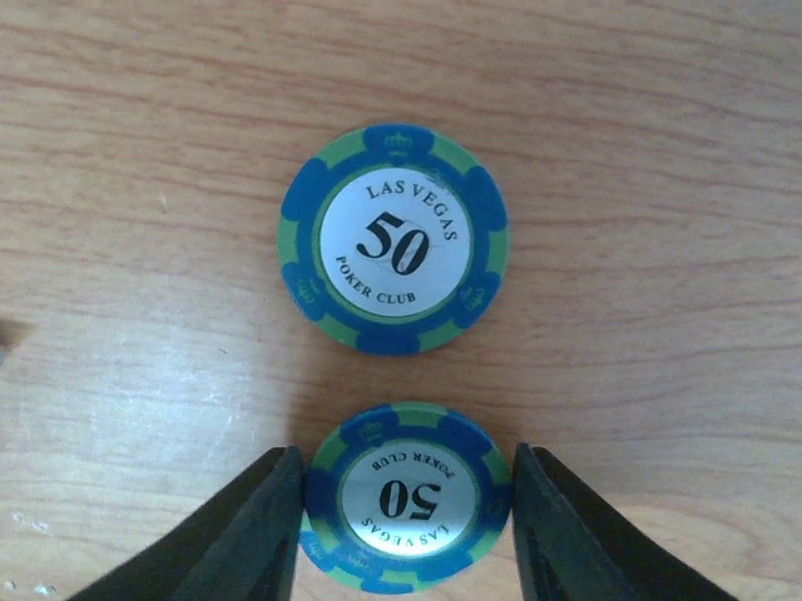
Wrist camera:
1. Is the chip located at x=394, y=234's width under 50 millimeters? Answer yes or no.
yes
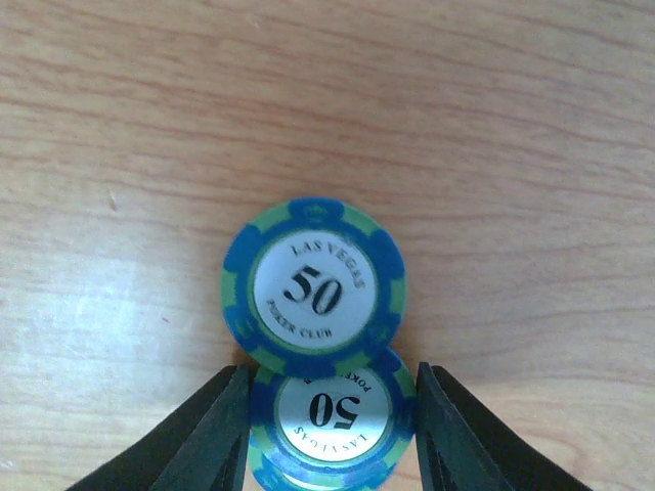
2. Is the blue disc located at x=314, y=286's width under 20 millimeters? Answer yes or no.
no
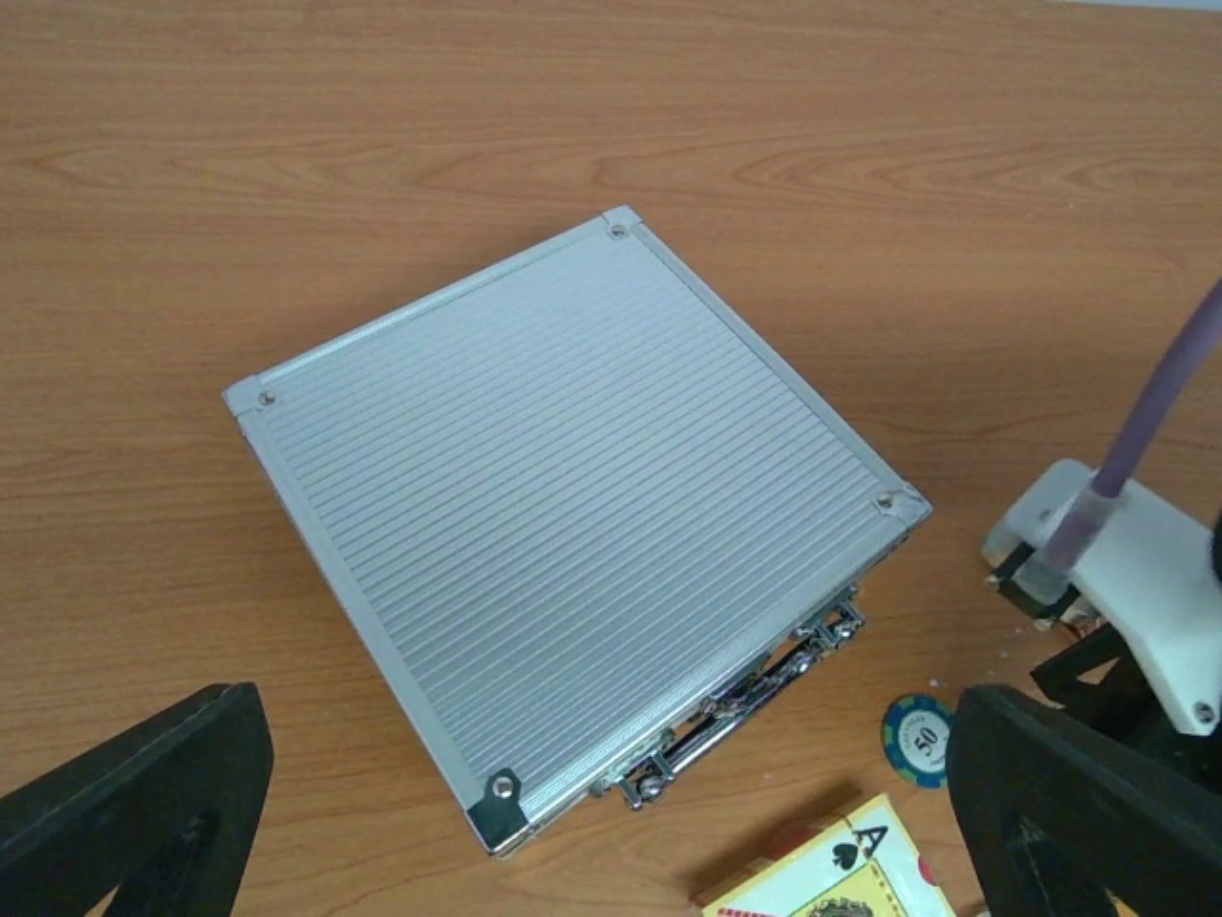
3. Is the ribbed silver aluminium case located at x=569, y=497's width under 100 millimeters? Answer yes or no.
no
